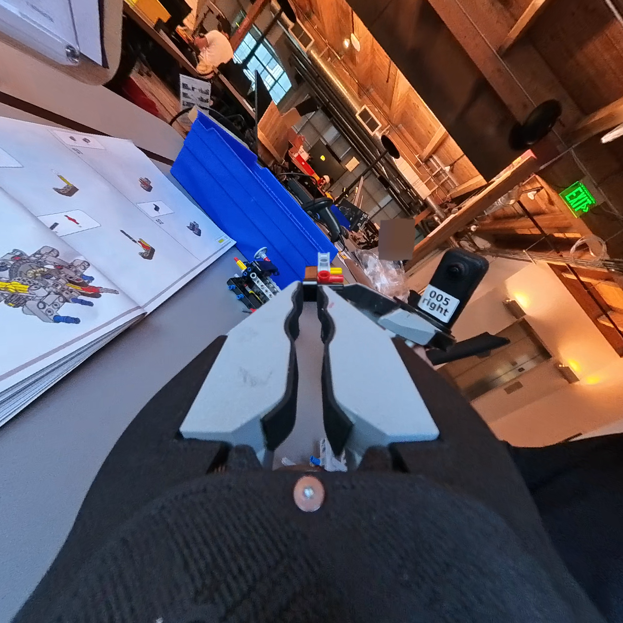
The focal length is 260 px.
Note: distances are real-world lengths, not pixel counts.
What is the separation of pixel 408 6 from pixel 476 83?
3.993 feet

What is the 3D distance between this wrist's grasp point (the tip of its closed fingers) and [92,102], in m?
0.480

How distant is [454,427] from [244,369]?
0.060m

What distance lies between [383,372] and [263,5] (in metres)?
7.532

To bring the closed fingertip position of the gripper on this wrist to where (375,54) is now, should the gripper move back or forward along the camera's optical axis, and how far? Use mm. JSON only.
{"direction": "forward", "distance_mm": 4722}

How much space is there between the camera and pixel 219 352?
88 millimetres

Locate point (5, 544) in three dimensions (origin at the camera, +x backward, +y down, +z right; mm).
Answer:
(-95, 85, -112)

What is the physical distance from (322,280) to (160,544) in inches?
5.22

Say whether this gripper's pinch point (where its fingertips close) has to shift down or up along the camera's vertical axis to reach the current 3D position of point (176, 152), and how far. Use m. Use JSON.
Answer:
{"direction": "up", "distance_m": 0.295}

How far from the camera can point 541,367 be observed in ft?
15.234

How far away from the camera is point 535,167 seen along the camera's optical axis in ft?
10.276

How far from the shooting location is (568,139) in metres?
2.946

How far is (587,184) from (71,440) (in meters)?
4.805

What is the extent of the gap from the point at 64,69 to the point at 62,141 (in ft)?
0.202

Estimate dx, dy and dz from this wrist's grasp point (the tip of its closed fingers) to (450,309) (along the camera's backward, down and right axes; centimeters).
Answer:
(-13.9, 1.3, 15.5)

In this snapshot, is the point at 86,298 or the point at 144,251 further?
the point at 144,251

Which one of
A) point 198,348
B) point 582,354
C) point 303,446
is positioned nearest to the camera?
point 198,348

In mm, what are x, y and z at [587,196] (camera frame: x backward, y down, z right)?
(-3098, -1359, 3274)

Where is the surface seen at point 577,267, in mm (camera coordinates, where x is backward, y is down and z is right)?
(-4136, -701, 4213)

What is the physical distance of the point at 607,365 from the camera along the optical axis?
13.629 ft

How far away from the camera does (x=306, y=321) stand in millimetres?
459

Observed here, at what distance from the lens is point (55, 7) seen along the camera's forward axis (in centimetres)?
22.3

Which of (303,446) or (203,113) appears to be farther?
(203,113)

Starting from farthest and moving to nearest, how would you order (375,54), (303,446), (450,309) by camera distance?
(375,54) → (450,309) → (303,446)

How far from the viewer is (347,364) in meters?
0.084

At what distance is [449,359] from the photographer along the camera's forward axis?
1.105 m

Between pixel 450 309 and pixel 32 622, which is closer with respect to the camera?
pixel 32 622
